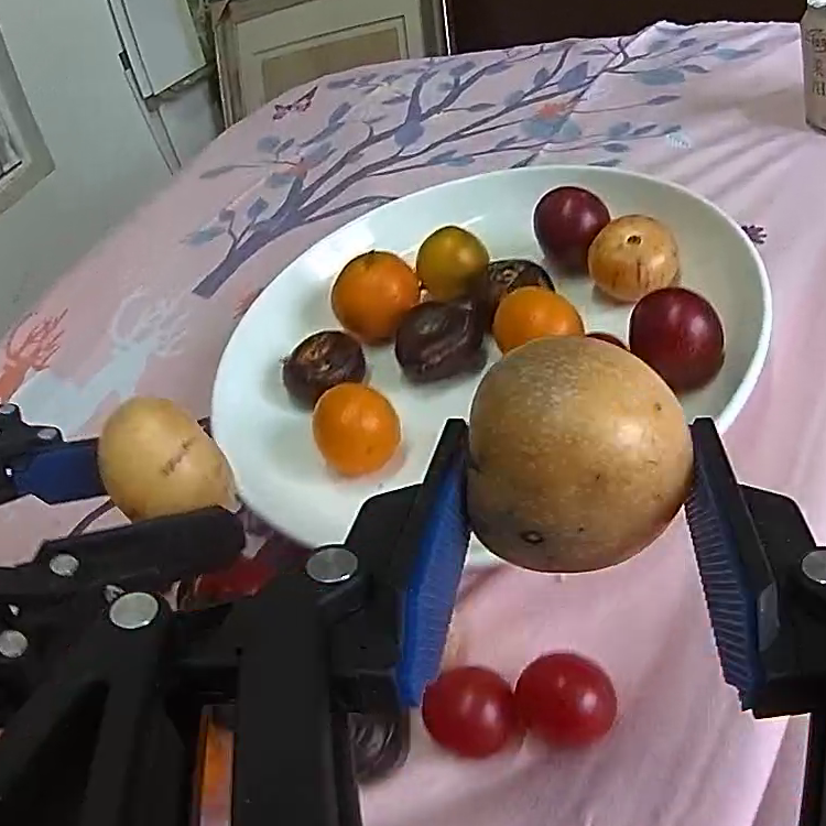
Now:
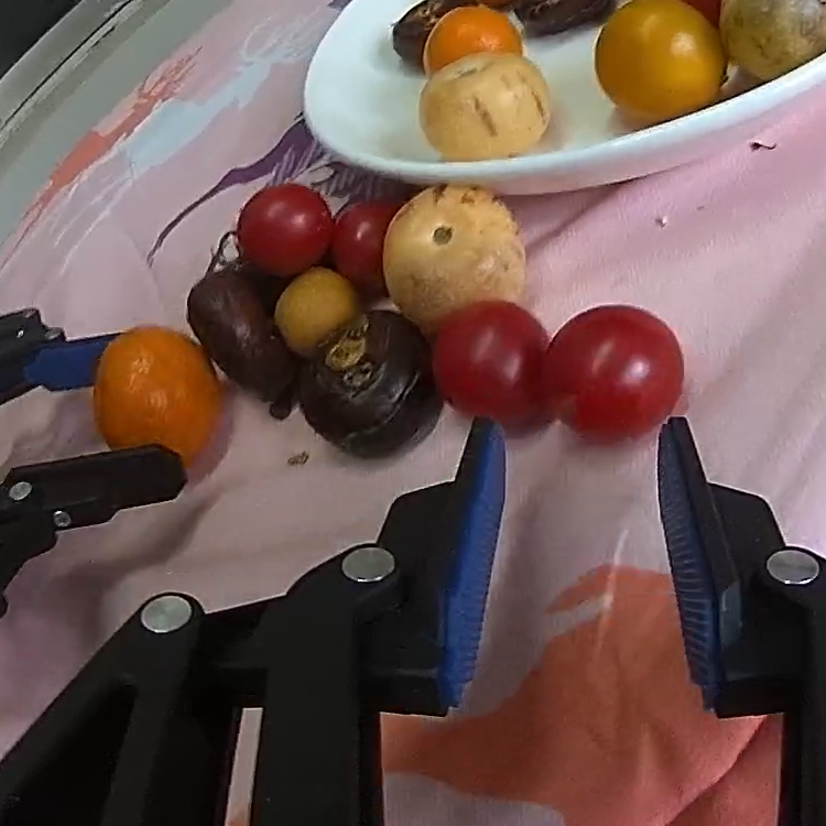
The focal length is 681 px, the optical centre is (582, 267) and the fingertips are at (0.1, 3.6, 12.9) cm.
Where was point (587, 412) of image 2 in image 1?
[554, 731]
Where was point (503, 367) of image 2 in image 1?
[483, 715]
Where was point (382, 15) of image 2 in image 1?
[268, 342]
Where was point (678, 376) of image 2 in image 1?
[613, 699]
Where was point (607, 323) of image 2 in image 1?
[554, 665]
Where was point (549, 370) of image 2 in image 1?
[518, 710]
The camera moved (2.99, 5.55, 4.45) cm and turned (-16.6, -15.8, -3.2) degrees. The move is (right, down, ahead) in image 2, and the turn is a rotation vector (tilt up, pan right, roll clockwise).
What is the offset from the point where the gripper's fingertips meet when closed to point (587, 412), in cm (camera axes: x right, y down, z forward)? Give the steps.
Match in image 1: (554, 731)
Lens distortion: too large to triangulate
Depth ≈ 13.8 cm
Right of the camera = (x − centre x) × depth ÷ focal length = (587 − 582) × 13.8 ÷ 681 = 0.1 cm
Down from the camera = (y − centre y) × depth ÷ focal length = (412 − 267) × 13.8 ÷ 681 = 2.9 cm
Offset = (right, down, depth) − fingertips = (0.1, 2.9, 13.8) − (0.1, 3.6, 12.9) = (0.0, -0.7, 0.9) cm
Between the fingers? maybe
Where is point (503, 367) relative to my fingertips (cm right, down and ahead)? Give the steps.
Match in image 1: (483, 715)
Lens distortion: too large to triangulate
Depth ≈ 15.0 cm
Right of the camera = (x − centre x) × depth ÷ focal length = (503 − 582) × 15.0 ÷ 681 = -1.7 cm
Down from the camera = (y − centre y) × depth ÷ focal length = (367 − 267) × 15.0 ÷ 681 = 2.2 cm
Offset = (right, down, depth) − fingertips = (-1.7, 2.2, 15.0) − (0.1, 3.6, 12.9) = (-1.8, -1.4, 2.1) cm
Between the fingers? no
